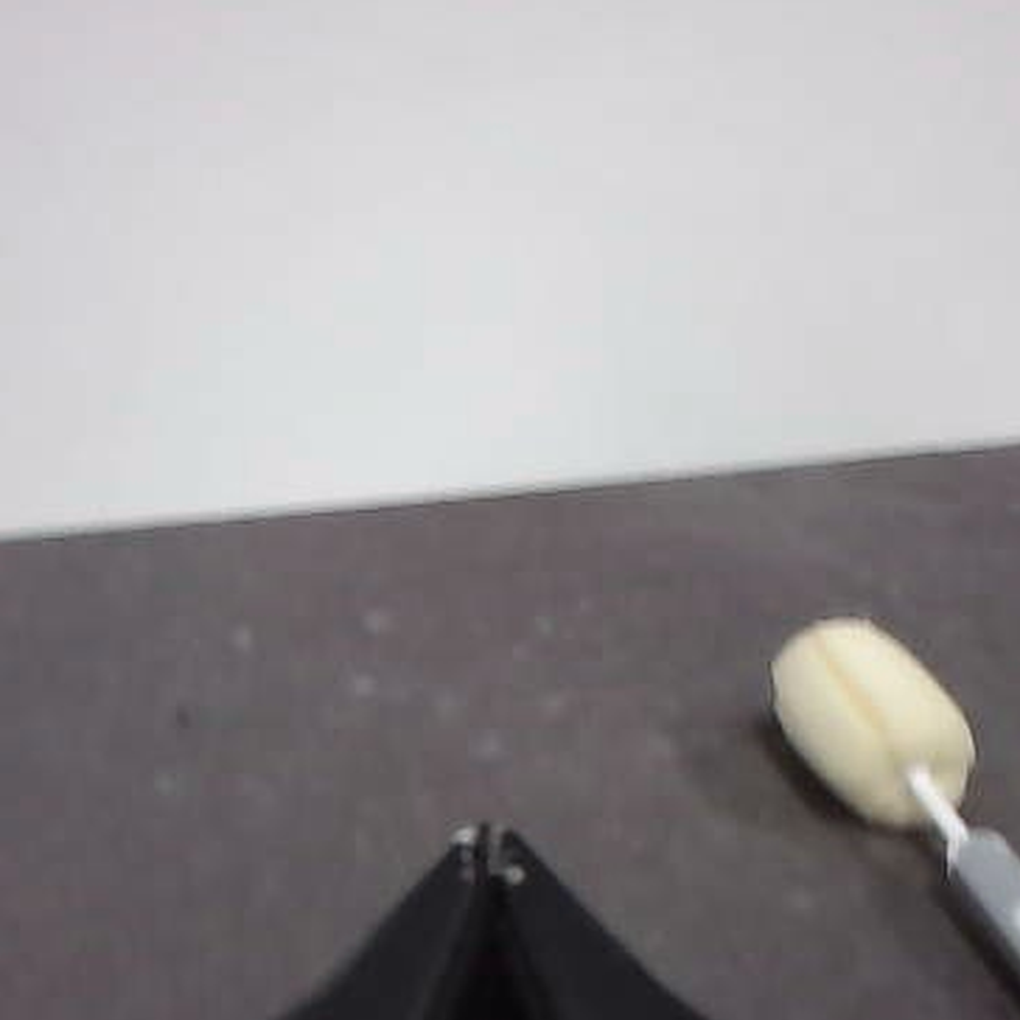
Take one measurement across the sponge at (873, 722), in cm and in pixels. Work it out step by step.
Actual size ≈ 4.9 cm
Opposite edges: (819, 773), (926, 674)
Size in pixels = √((926 − 819)² + (773 − 674)²) = 146 px
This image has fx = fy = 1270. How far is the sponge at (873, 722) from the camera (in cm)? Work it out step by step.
Distance = focal length × actual size / size in pixels = 1270 × 4.9 / 146 = 42.6 cm
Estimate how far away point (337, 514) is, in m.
0.77
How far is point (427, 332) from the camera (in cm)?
74.1
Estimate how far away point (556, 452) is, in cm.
78.7
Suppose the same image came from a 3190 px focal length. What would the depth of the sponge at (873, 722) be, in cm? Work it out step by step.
Distance = focal length × actual size / size in pixels = 3190 × 4.9 / 146 = 107.1 cm
